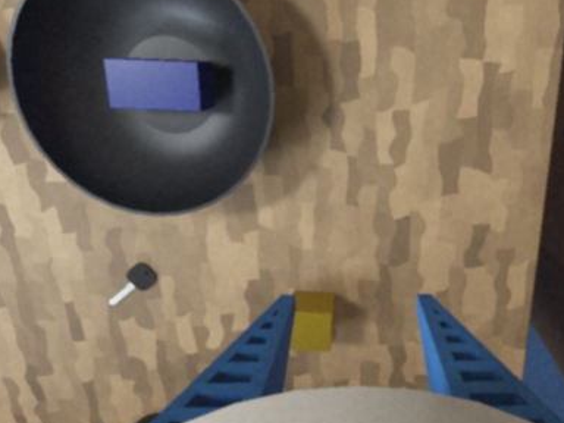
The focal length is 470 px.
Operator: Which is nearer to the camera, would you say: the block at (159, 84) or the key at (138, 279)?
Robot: the block
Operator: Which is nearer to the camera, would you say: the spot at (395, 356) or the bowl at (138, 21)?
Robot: the bowl at (138, 21)
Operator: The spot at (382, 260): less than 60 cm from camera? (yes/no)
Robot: yes
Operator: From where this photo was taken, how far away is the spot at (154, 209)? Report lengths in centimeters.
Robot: approx. 40.2 cm
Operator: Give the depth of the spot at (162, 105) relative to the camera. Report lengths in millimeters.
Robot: approx. 386 mm
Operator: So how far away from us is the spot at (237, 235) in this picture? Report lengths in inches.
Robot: approx. 17.8 in
